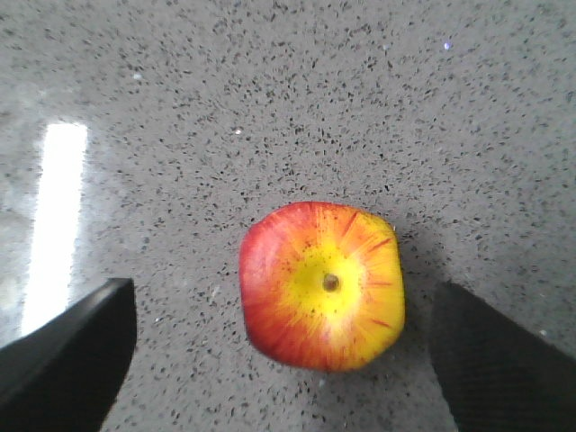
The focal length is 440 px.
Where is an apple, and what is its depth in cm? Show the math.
Pixel: (322, 288)
Edge pixels: (316, 202), (326, 370)
Size in pixels = √((326 - 316)² + (370 - 202)²) = 168 px
Actual size ≈ 6.1 cm
Depth = focal length × actual size / size in pixels = 440 × 6.1 / 168 = 16.0 cm
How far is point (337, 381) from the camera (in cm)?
21.4
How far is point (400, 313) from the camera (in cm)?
15.6
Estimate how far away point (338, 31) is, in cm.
24.1
